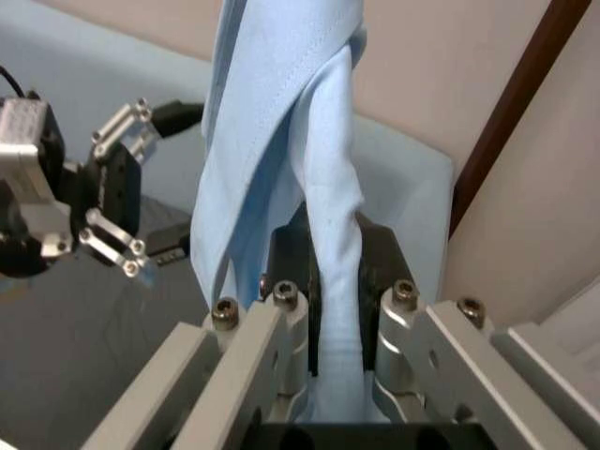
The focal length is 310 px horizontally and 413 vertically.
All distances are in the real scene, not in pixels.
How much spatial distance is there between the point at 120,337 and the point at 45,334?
0.569 ft

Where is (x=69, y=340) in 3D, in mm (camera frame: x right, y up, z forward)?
(-531, -200, 702)

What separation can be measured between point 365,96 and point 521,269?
57.1cm

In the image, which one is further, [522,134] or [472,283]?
[472,283]

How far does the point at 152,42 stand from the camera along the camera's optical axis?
753mm

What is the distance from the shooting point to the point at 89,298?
74.8 centimetres

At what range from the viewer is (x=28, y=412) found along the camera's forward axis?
62.4cm

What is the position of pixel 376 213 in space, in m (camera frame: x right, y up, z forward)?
(0.197, 0.025, 0.756)

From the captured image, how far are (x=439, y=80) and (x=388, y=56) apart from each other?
11.7 cm

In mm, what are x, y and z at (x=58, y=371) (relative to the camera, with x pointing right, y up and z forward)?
(-529, -241, 666)

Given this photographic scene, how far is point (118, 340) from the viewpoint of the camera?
70.5 cm

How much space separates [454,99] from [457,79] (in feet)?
0.114

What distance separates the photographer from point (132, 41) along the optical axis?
750 millimetres

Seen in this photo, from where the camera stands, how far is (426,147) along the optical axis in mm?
740

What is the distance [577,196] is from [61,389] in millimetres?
1195

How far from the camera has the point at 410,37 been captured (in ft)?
2.090

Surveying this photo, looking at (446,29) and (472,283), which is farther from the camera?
(472,283)

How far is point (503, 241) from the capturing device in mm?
809

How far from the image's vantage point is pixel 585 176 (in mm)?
663

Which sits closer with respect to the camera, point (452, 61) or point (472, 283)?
point (452, 61)

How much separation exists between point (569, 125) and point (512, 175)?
0.406 ft
